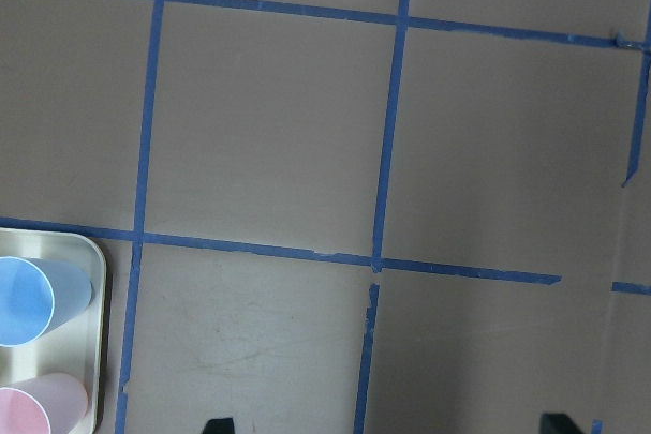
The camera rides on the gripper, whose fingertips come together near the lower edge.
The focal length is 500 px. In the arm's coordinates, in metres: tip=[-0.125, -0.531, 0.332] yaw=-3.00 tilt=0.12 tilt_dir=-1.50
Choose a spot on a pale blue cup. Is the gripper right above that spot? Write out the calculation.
Pale blue cup: at (41, 311)
Spot straight below the gripper: (359, 307)
Offset right in the picture ≈ -0.309 m
Offset up in the picture ≈ 0.005 m
Picture right, in the arm's axes = (cos(yaw), sin(yaw)) = (cos(-3.00), sin(-3.00)) = (-0.990, -0.141)
Picture up, in the arm's axes = (-sin(yaw), cos(yaw)) = (0.141, -0.990)
Move = offset right * picture right + offset up * picture up = -0.309 * (-0.990, -0.141) + 0.005 * (0.141, -0.990) = (0.307, 0.039) m
Target = tip + move = (-0.125, -0.531) + (0.307, 0.039) = (0.182, -0.492) m
Distance to move = sqrt(0.307^2 + 0.039^2) = 0.309 m
Lined up (within 0.02 m)? 0.309 >= 0.02, so no
